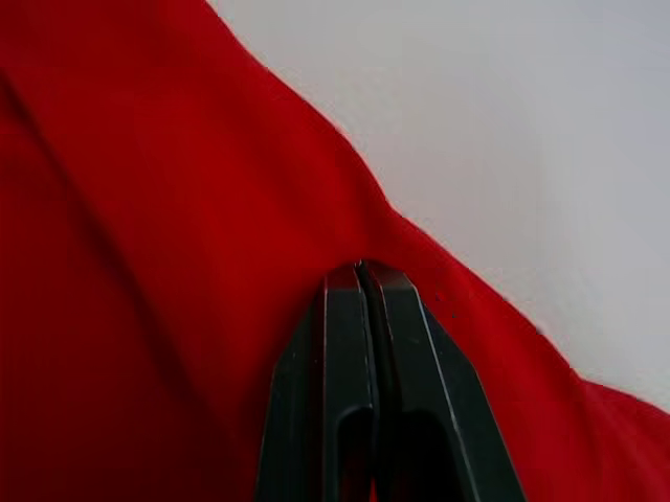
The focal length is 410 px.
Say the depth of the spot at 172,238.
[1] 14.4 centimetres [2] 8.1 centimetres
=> 2
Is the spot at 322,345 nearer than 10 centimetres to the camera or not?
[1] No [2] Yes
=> 2
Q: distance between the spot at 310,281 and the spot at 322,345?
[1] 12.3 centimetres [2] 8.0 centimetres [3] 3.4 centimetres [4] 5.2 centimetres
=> 3
